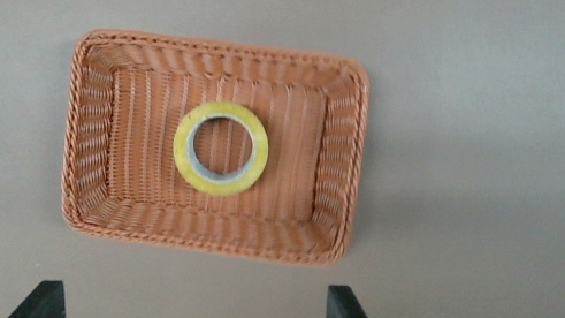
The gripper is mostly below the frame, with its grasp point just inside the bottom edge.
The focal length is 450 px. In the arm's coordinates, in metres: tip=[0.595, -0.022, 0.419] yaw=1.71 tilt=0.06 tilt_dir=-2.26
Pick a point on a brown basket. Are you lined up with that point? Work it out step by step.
Brown basket: pixel (135, 83)
Going straight down, the gripper lands at: (229, 180)
Gap right in the image ~ -0.122 m
Gap up in the image ~ 0.120 m
Image right, in the arm's axes = (cos(yaw), sin(yaw)) = (cos(1.71), sin(1.71)) = (-0.139, 0.990)
Image up, in the arm's axes = (-sin(yaw), cos(yaw)) = (-0.990, -0.139)
Move = gap right * image right + gap up * image up = -0.122 * (-0.139, 0.990) + 0.120 * (-0.990, -0.139) = (-0.102, -0.137) m
Goal = tip + move = (0.595, -0.022) + (-0.102, -0.137) = (0.493, -0.159) m
Length of the move = sqrt((-0.102)**2 + (-0.137)**2) = 0.171 m
Lined up (within 0.02 m)? 0.171 >= 0.02, so no
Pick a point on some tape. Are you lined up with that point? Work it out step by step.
Tape: pixel (206, 181)
Going straight down, the gripper lands at: (229, 180)
Gap right in the image ~ -0.027 m
Gap up in the image ~ -0.001 m
Image right, in the arm's axes = (cos(yaw), sin(yaw)) = (cos(1.71), sin(1.71)) = (-0.139, 0.990)
Image up, in the arm's axes = (-sin(yaw), cos(yaw)) = (-0.990, -0.139)
Move = gap right * image right + gap up * image up = -0.027 * (-0.139, 0.990) + (-0.001) * (-0.990, -0.139) = (0.005, -0.027) m
Goal = tip + move = (0.595, -0.022) + (0.005, -0.027) = (0.600, -0.049) m
Length of the move = sqrt(0.005**2 + (-0.027)**2) = 0.027 m
Lined up (within 0.02 m)? 0.027 >= 0.02, so no
